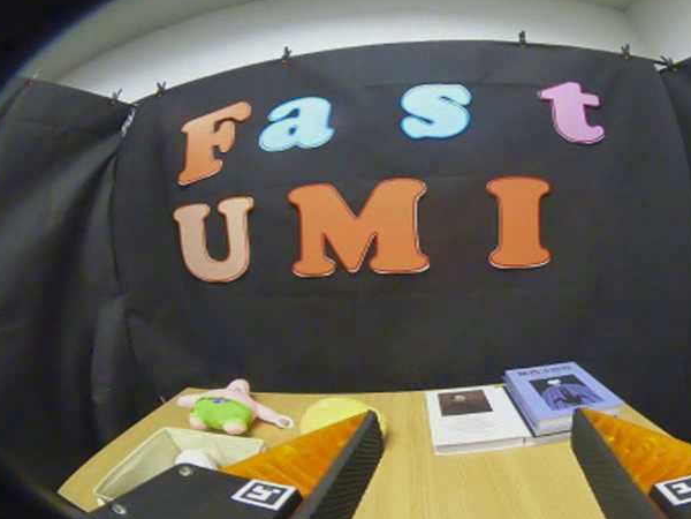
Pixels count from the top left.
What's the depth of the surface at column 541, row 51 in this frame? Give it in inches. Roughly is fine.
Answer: 36 inches
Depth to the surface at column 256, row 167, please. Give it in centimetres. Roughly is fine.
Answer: 108 centimetres
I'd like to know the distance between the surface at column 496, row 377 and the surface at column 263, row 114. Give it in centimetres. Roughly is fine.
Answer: 112 centimetres
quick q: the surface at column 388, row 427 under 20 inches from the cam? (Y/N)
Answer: N
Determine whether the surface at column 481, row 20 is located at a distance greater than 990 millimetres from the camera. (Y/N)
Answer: Y
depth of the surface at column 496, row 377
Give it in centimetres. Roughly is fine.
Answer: 91 centimetres
